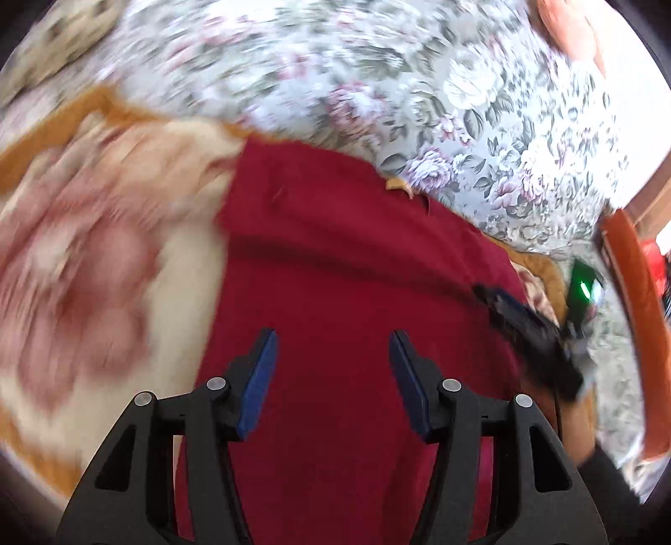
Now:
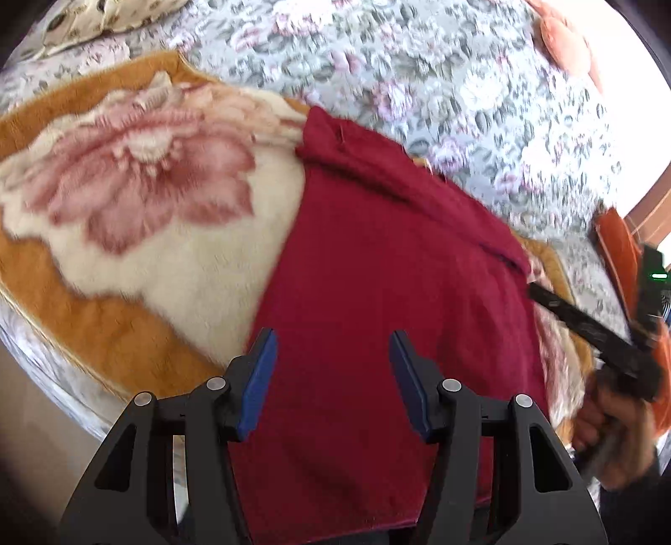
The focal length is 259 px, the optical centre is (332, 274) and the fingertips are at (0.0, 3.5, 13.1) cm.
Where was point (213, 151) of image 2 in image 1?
[113, 248]
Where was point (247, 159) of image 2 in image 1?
[147, 259]
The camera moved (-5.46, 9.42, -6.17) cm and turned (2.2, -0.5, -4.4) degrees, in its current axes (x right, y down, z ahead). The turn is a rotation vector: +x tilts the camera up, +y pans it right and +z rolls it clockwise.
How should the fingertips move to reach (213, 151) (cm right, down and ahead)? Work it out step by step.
In image 1: (113, 248)
Lens distortion: too large to triangulate
Depth ≈ 21.5 cm
Right of the camera ≈ -11.7 cm
Down from the camera ≈ -12.1 cm
Offset = (right, down, depth) − fingertips = (-11.7, -12.1, 21.5) − (0.0, 3.5, 13.1) = (-11.7, -15.6, 8.4) cm
Between the fingers? no
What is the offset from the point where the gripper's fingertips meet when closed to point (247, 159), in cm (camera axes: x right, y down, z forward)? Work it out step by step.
In image 1: (147, 259)
Lens distortion: too large to triangulate
Depth ≈ 22.8 cm
Right of the camera ≈ -8.4 cm
Down from the camera ≈ -11.3 cm
Offset = (right, down, depth) − fingertips = (-8.4, -11.3, 22.8) − (0.0, 3.5, 13.1) = (-8.4, -14.8, 9.7) cm
Between the fingers? no
